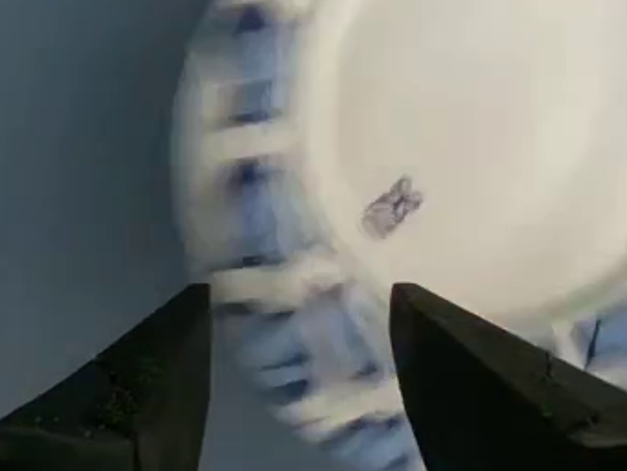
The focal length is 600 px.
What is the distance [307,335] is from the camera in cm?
12.4

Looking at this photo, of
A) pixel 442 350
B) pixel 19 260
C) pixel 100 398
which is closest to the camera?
pixel 100 398

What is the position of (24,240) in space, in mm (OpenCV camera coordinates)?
(-66, 1, 129)

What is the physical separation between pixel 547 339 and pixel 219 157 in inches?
3.52

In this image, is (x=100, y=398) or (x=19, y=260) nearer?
(x=100, y=398)

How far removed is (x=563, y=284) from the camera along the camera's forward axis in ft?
0.497

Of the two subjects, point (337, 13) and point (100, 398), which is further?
point (337, 13)

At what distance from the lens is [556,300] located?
0.151m

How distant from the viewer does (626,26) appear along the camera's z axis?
139mm

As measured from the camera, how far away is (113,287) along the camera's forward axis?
0.143 m

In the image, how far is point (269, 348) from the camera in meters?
0.122

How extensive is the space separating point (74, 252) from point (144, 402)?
3.27 inches

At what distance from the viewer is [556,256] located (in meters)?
0.150

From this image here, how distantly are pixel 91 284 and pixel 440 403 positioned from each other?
8.9 cm

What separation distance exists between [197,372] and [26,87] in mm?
76

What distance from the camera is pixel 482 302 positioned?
14.5 cm

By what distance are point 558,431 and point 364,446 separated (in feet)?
0.244

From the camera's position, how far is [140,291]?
0.147 meters

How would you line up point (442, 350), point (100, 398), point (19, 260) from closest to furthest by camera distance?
1. point (100, 398)
2. point (442, 350)
3. point (19, 260)

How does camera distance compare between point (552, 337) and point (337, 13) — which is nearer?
point (337, 13)

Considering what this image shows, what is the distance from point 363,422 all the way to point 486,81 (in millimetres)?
78

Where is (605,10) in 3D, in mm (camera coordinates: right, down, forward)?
(64, -50, 137)

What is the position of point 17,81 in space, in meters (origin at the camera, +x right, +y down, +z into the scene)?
(-0.063, -0.032, 0.118)
